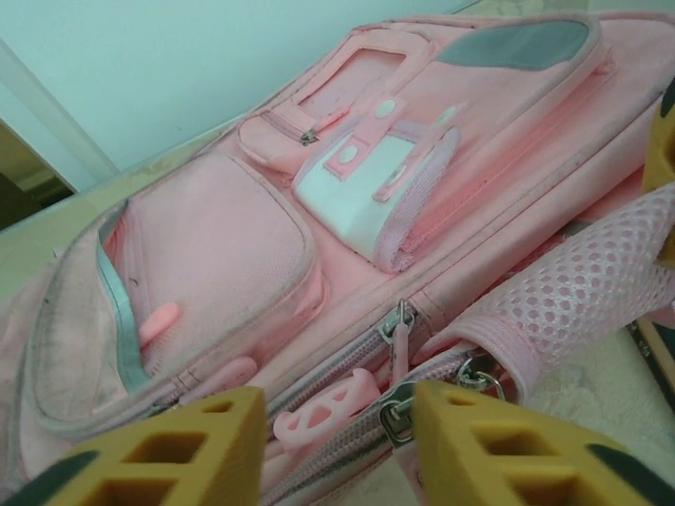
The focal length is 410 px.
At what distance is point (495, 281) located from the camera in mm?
153

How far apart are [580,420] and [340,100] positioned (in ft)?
0.81

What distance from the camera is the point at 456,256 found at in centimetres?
15.7

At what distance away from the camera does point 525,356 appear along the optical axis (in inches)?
3.87

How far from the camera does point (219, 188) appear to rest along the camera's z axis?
26.1 cm

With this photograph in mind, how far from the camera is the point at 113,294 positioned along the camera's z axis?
0.23 meters

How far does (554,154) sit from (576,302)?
86mm

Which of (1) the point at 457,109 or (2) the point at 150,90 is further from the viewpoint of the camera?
(2) the point at 150,90

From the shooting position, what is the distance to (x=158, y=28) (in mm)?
465

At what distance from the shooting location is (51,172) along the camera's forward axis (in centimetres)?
52.9

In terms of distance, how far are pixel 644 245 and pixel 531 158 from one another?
0.244 feet

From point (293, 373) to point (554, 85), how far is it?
0.512ft

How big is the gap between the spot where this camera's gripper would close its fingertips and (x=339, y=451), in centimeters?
3.3

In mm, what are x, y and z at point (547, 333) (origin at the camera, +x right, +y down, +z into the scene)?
(53, 21, 101)

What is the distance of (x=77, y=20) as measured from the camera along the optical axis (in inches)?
17.14

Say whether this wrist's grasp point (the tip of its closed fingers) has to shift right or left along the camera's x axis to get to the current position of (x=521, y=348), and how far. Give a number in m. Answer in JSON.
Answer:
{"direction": "right", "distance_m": 0.045}

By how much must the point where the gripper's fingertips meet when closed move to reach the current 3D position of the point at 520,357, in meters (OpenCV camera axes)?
(0.044, -0.008, 0.004)

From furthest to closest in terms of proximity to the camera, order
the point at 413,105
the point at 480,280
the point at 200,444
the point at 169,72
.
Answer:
the point at 169,72, the point at 413,105, the point at 480,280, the point at 200,444

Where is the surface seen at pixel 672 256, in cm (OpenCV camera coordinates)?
(8.7, 0.2, 10.4)

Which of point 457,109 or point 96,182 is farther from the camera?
point 96,182

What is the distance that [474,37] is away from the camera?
0.23 metres

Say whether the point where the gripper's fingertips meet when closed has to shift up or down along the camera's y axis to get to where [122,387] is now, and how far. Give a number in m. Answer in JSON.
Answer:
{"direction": "down", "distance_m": 0.028}

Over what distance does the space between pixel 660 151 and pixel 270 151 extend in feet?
0.72

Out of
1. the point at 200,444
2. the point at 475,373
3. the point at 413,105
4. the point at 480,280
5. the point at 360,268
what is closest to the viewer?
the point at 200,444

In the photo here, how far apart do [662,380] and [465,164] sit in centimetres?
13.9

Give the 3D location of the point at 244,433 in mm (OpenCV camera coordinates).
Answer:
(-17, 34, 76)

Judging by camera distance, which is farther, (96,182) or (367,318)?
(96,182)
